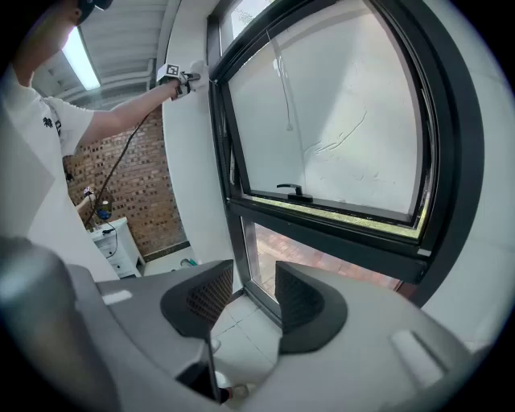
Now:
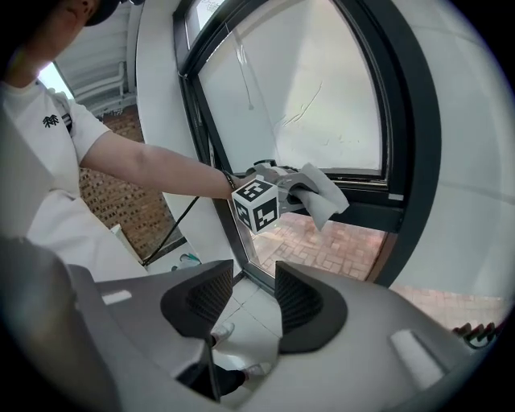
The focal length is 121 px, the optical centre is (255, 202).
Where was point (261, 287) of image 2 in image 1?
[260, 308]
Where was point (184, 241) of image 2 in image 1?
[188, 245]
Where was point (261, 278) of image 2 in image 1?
[261, 298]
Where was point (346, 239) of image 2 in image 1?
[355, 269]
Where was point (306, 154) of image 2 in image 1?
[336, 186]
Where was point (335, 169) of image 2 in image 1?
[363, 207]
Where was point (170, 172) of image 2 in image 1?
moved
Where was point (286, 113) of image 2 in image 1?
[321, 140]
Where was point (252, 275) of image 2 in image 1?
[252, 294]
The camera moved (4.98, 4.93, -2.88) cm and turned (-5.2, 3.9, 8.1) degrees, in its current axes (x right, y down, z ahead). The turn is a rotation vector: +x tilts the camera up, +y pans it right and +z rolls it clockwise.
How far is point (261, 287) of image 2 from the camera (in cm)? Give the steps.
Same point in image 1: (260, 308)
Lens distortion: too large to triangulate
Depth ≈ 88.7 cm
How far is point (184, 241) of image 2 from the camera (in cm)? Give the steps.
Same point in image 1: (188, 245)
Lens distortion: too large to triangulate
Depth ≈ 171.7 cm
